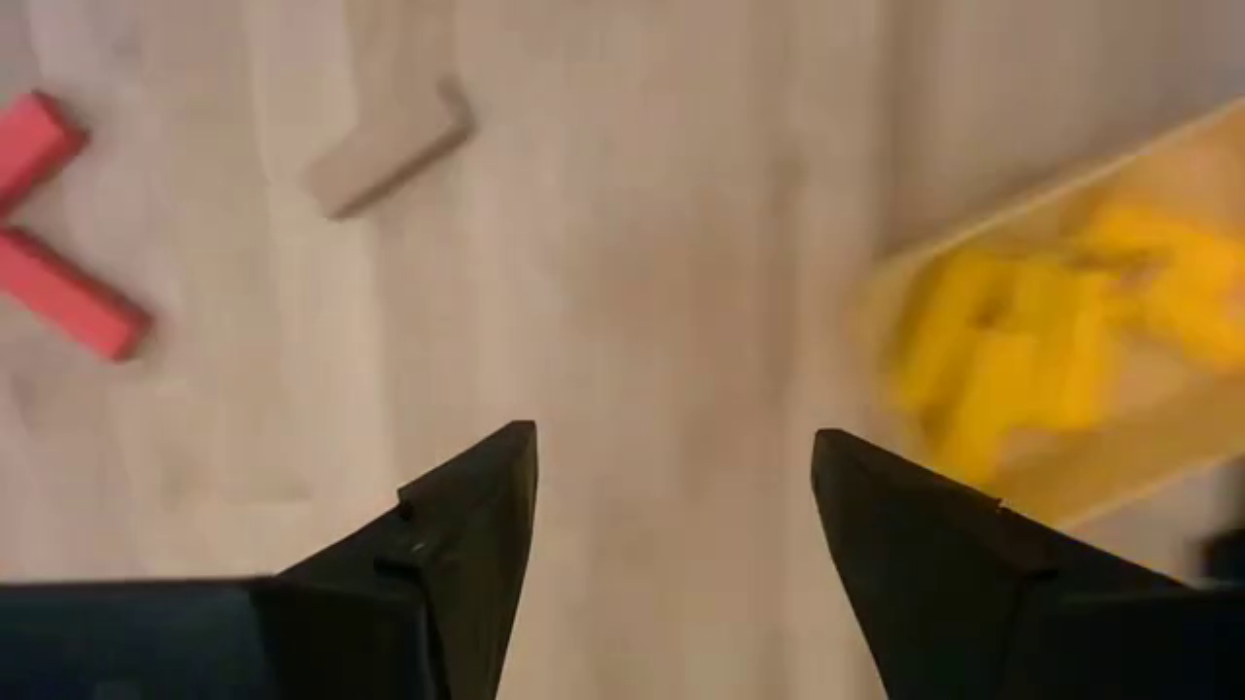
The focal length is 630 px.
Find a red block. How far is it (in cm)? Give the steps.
Location: (53, 288)
Edges: (49, 317), (78, 271)
Span in pixels = sqrt((78 - 49)^2 + (317 - 271)^2) = 54 px
Real span: about 2.5 cm
Depth = focal length * real span / span in pixels = 630 * 2.5 / 54 = 29.2 cm
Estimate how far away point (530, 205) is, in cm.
28.8
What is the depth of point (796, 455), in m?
0.308
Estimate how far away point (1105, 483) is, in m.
0.271
